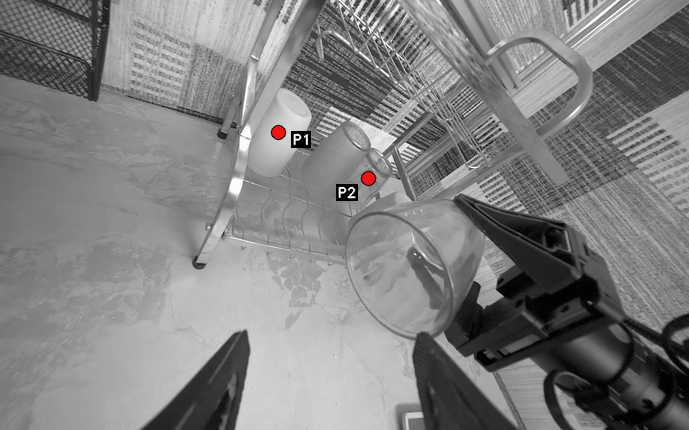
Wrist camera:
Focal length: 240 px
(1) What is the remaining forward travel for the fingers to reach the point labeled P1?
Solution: about 27.1 cm
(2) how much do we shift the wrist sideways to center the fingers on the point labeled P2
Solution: right: 7.2 cm
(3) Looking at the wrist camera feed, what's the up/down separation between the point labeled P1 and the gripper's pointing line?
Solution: up: 2.8 cm
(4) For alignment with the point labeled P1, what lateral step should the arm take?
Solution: left: 6.6 cm
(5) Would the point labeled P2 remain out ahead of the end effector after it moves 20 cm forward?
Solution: yes
